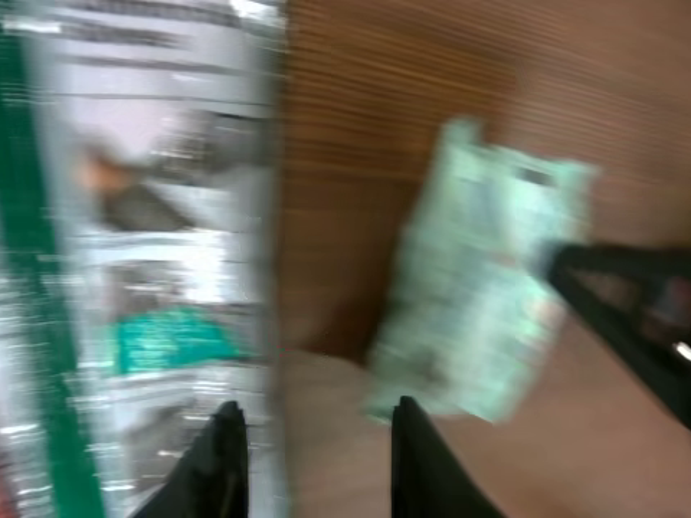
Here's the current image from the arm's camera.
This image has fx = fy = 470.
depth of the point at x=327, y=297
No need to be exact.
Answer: Somewhere near 19 cm.
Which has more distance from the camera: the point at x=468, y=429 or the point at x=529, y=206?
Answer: Probably the point at x=468, y=429.
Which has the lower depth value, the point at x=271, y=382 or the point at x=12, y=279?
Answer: The point at x=12, y=279, it seems.
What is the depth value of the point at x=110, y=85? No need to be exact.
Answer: Roughly 12 cm.
